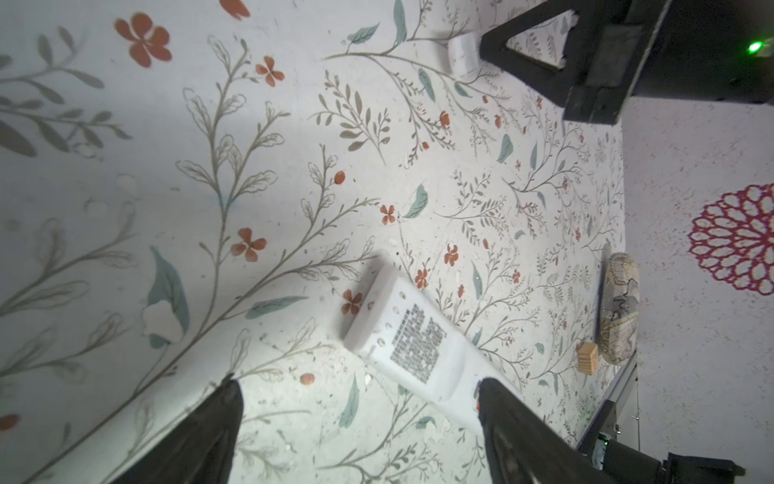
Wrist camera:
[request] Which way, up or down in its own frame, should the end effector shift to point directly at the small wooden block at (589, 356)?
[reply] Down.
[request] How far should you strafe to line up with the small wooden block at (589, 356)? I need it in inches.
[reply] Right: 11.8 in.
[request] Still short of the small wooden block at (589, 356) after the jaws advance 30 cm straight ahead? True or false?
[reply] False.
